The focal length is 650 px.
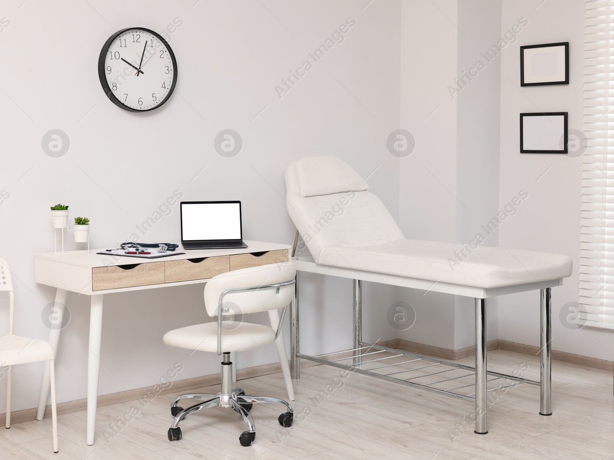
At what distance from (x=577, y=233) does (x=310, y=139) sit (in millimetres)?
1681

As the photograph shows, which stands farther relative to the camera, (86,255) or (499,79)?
(499,79)

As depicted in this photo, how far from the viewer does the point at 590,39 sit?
3715 mm

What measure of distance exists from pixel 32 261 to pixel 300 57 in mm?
1878

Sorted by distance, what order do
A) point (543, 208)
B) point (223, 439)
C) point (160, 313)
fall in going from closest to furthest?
point (223, 439)
point (160, 313)
point (543, 208)

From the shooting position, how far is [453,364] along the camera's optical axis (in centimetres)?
315

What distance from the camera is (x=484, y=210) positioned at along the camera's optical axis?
417cm

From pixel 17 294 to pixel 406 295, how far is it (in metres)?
2.41

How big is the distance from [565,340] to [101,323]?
2.72 meters

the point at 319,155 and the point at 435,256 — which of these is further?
the point at 319,155

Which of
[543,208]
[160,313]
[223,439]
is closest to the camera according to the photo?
[223,439]

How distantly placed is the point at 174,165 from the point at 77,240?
0.67 metres

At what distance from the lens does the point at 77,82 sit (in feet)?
10.0

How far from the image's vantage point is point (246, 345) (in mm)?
2687

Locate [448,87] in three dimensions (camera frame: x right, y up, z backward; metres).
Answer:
(0.87, 0.88, -3.99)

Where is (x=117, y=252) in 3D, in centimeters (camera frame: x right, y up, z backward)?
(-83, -10, -287)

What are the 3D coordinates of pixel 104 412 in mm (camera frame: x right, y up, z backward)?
(-955, -862, -3092)

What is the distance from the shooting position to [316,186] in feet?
11.7

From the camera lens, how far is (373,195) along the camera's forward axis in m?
3.82

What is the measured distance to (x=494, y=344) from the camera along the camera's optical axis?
4274mm

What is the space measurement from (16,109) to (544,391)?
8.82ft

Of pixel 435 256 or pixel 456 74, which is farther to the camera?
pixel 456 74

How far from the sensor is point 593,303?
12.5 ft
